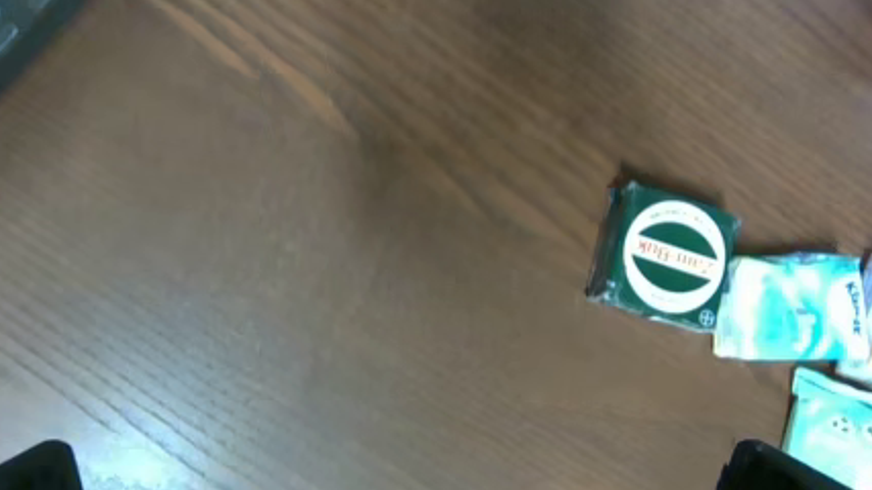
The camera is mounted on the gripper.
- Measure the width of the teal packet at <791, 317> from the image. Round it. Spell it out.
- five centimetres
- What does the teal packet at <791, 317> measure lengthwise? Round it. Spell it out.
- eight centimetres
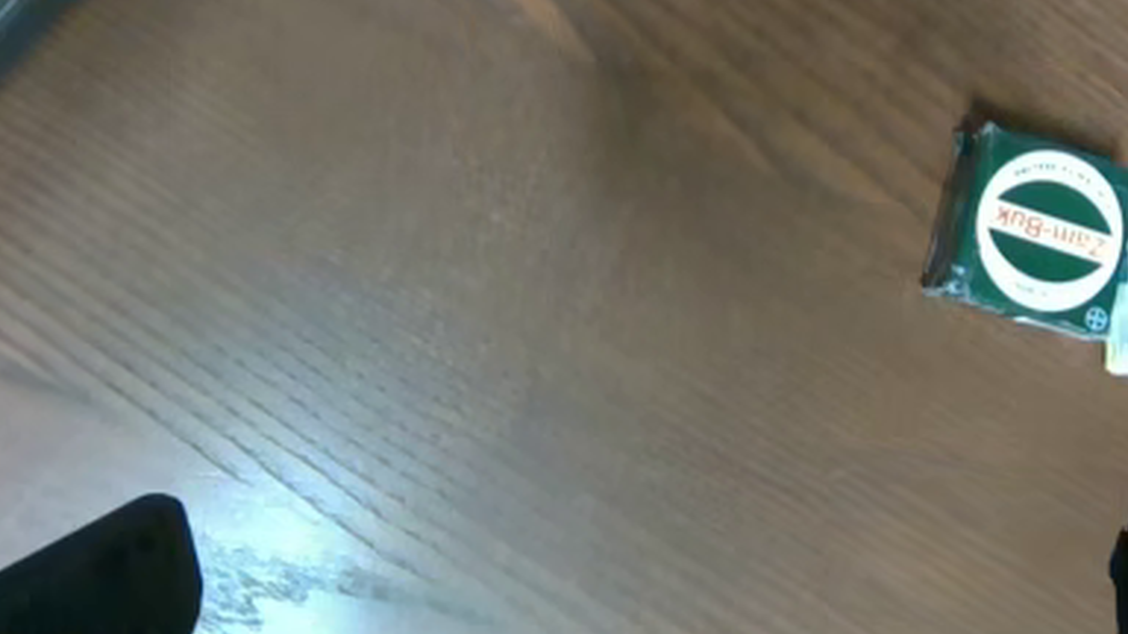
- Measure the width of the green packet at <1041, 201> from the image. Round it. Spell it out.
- six centimetres
